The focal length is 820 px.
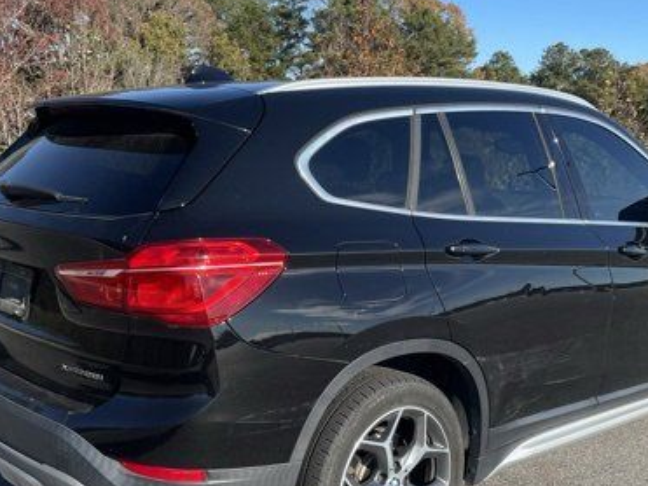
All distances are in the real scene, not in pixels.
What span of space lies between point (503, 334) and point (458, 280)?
0.33 metres

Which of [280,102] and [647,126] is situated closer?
[280,102]

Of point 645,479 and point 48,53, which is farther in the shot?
point 48,53

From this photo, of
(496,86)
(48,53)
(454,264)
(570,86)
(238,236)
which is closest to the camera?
(238,236)

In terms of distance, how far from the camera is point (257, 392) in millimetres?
2514

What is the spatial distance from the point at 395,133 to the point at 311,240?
67cm

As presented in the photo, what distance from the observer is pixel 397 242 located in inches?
114

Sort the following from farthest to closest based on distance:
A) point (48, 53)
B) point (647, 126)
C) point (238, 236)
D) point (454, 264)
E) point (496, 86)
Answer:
point (647, 126)
point (48, 53)
point (496, 86)
point (454, 264)
point (238, 236)

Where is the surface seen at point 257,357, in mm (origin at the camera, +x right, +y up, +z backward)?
(-204, -351, -2507)

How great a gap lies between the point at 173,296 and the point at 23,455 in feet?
2.75

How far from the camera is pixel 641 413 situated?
3.92 m

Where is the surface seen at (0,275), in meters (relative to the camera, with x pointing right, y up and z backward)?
(-1.21, -0.12, -3.06)

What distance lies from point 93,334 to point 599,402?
2277 mm

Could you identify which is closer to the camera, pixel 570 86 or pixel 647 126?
pixel 647 126

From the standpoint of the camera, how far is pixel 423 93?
328 cm

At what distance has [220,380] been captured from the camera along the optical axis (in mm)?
2449

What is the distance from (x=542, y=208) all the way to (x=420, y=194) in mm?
731

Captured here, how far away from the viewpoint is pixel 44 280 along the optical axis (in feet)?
9.18

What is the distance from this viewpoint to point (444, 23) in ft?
199

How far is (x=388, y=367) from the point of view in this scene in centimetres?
290

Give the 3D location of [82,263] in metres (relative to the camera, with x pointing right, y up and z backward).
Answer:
(-0.77, -0.06, -2.61)

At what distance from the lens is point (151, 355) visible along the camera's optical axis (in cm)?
249

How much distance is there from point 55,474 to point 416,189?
5.28ft
